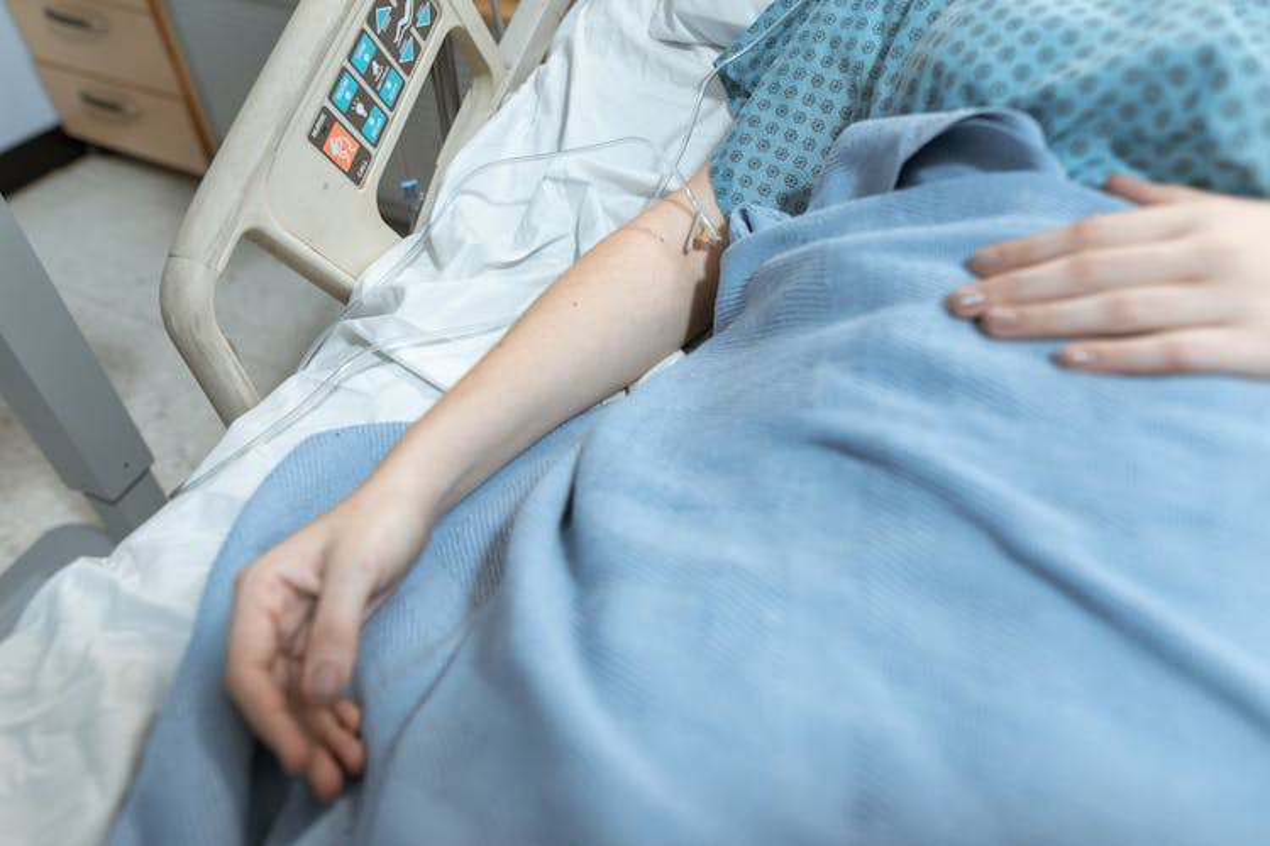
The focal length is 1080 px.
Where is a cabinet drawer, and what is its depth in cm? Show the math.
Position in the image: (126, 119)
Endpoints: (41, 76), (205, 156)
Size in the image = √((205 - 41)² + (156 - 76)²) = 182 px
True size ≈ 33.0 cm
Distance from the camera = focal length · true size / size in the image = 1080 · 33.0 / 182 = 195.8 cm
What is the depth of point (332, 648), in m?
0.544
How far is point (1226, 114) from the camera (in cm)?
60.3
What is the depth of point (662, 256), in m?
0.805
